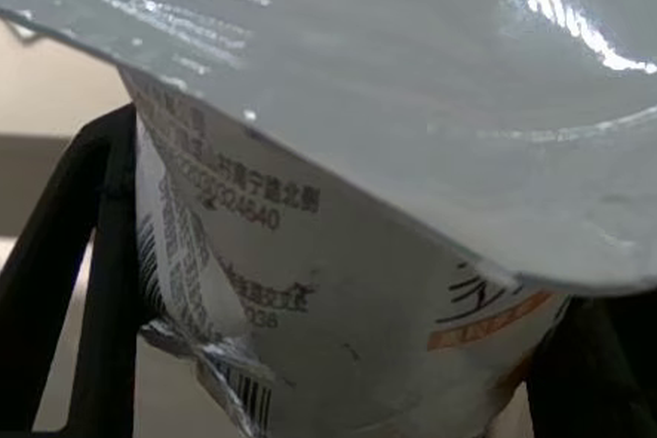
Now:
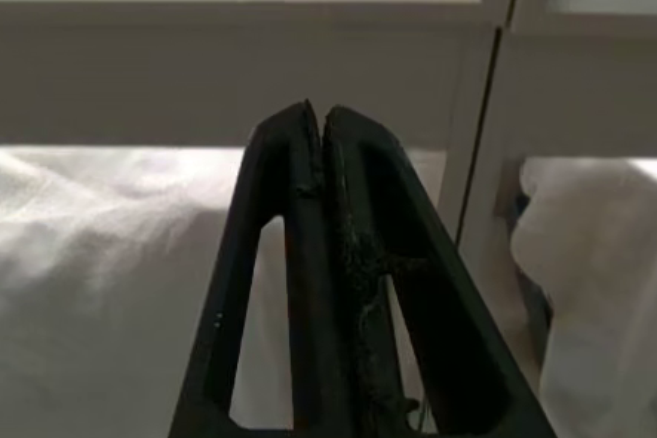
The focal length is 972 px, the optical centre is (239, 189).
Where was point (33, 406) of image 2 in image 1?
[146, 432]
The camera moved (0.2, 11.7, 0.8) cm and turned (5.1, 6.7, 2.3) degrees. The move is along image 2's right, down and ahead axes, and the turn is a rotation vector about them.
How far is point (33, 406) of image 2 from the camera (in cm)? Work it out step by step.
Match in image 1: (146, 432)
Lens distortion: small
Corrected for the turn = (146, 432) rotated by (-5.1, -6.7, -2.3) degrees = (37, 538)
Shift in y = 538 - 406 = 132 px
Pixels from centre = 538 - 189 = 349 px
Depth = (focal length * move down - pixels from centre * move ahead) / shift = (972 * 11.7 - 349 * 0.8) / 132 = (11372.4 - 279.2) / 132 = 11093.2 / 132 = 84.0 cm
